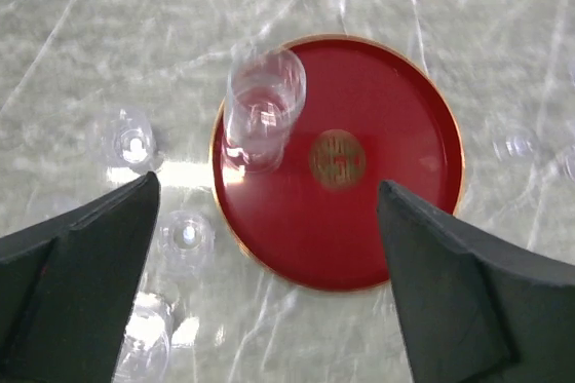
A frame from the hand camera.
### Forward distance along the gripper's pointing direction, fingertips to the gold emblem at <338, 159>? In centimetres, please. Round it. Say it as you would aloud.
twenty-one centimetres

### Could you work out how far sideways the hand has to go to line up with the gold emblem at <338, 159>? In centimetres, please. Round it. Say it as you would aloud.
right seven centimetres

